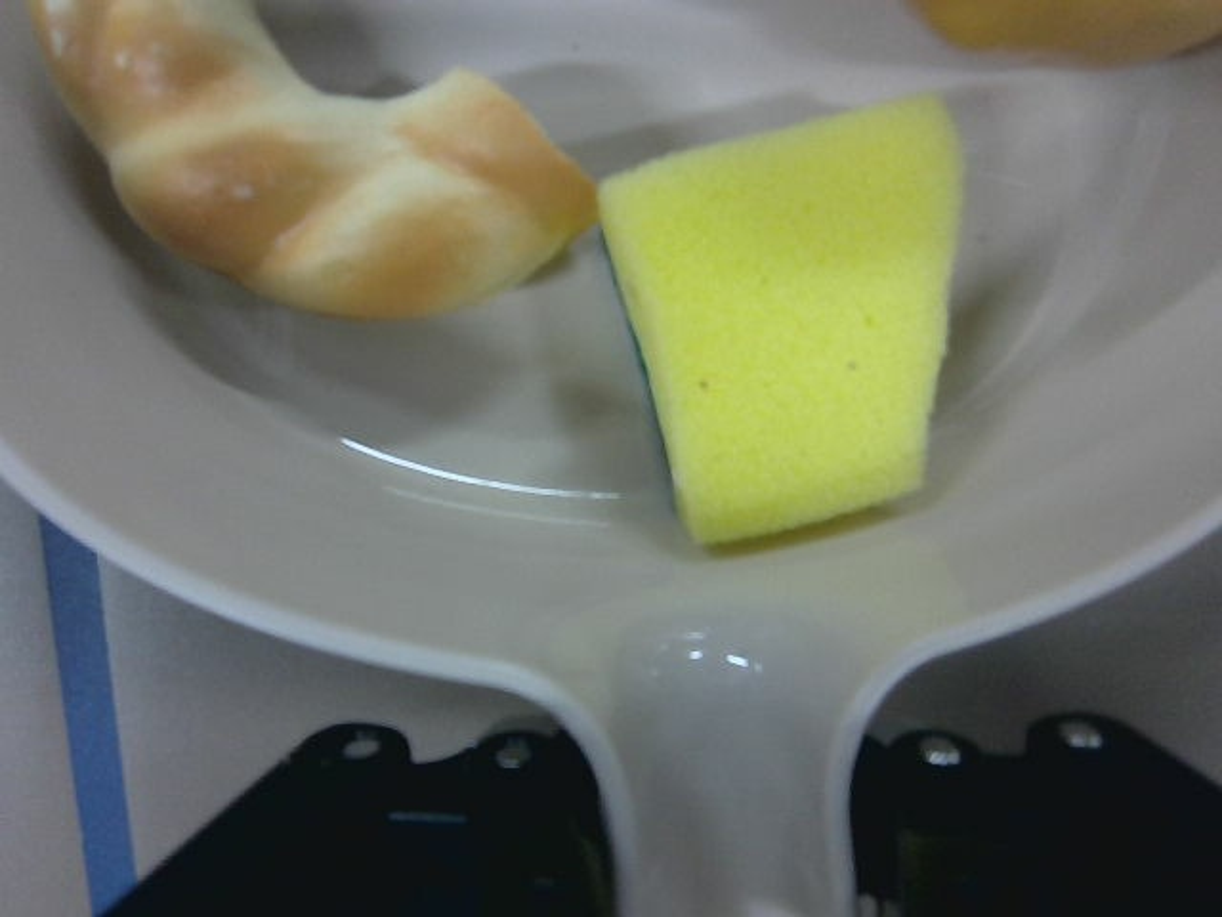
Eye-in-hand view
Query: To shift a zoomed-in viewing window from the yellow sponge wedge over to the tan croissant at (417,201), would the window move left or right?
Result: Left.
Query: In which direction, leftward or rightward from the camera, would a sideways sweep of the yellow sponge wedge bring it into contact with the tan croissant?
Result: Leftward.
